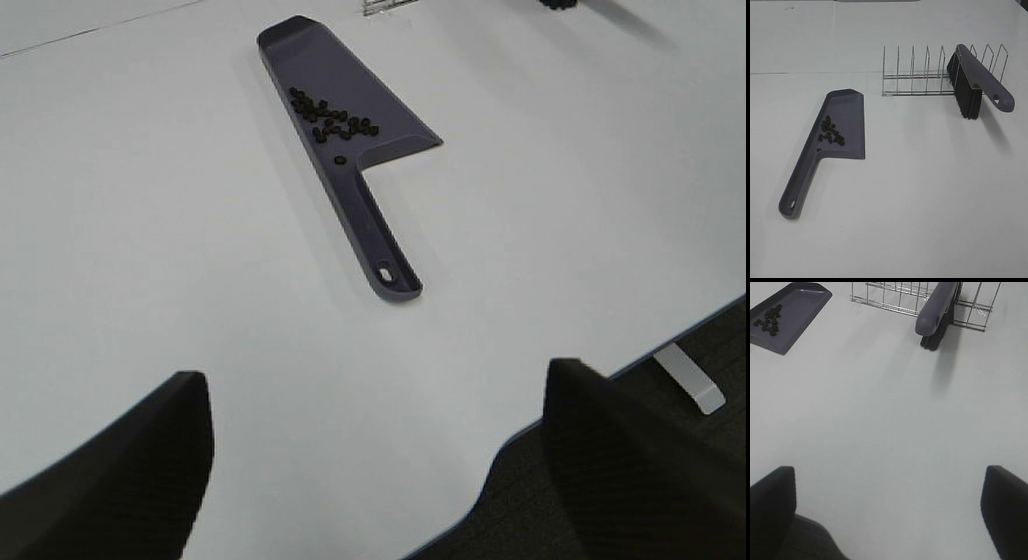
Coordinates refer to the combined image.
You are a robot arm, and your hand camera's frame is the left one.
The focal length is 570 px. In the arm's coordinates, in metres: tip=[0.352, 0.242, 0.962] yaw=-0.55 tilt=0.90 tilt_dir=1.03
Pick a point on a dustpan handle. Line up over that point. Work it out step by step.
Dustpan handle: pixel (380, 245)
Spot straight below the gripper: (364, 526)
Offset right in the image ≈ 0.010 m
Offset up in the image ≈ 0.179 m
Image right, in the arm's axes = (cos(yaw), sin(yaw)) = (cos(-0.55), sin(-0.55)) = (0.853, -0.523)
Image up, in the arm's axes = (-sin(yaw), cos(yaw)) = (0.523, 0.853)
Move = offset right × image right + offset up × image up = 0.010 × (0.853, -0.523) + 0.179 × (0.523, 0.853) = (0.102, 0.147) m
Goal = tip + move = (0.352, 0.242) + (0.102, 0.147) = (0.454, 0.389) m
Length of the move = √(0.102² + 0.147²) = 0.179 m
Already lined up (within 0.02 m)? 0.179 ≥ 0.02, so no
